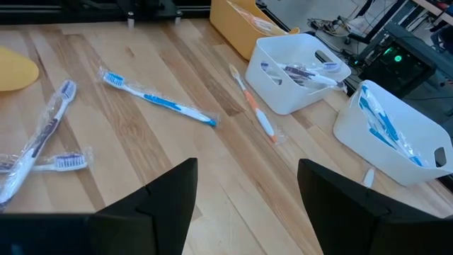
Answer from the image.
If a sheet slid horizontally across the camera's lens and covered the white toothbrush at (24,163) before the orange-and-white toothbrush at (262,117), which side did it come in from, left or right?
left
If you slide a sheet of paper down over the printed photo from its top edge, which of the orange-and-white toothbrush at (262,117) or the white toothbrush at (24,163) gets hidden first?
the orange-and-white toothbrush
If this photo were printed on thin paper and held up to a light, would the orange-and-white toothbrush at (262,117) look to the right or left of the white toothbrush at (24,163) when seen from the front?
right
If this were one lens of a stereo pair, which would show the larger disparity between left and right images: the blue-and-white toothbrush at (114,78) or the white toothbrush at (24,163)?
the white toothbrush
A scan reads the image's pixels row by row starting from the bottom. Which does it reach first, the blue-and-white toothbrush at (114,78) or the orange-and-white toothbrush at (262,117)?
the orange-and-white toothbrush
